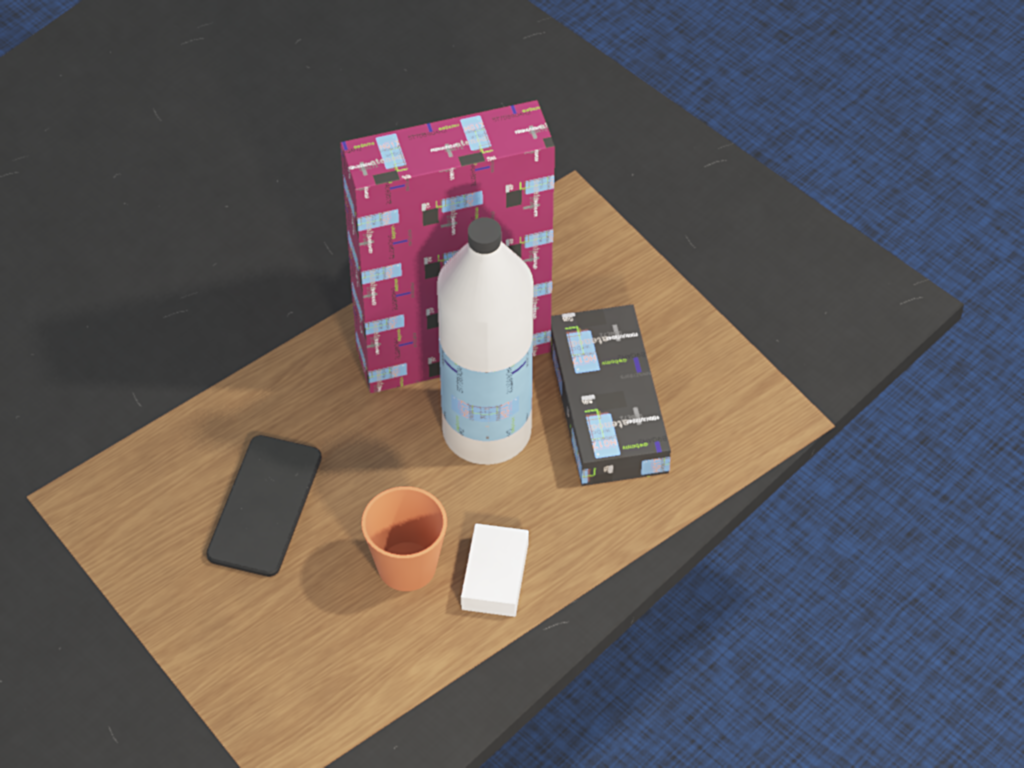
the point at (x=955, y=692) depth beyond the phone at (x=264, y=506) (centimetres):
71
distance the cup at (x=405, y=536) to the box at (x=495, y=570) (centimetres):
10
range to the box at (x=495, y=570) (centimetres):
255
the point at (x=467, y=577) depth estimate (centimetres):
255
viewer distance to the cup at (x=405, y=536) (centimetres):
259
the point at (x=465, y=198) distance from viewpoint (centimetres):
250
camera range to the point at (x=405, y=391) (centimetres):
270
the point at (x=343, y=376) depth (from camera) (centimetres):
271
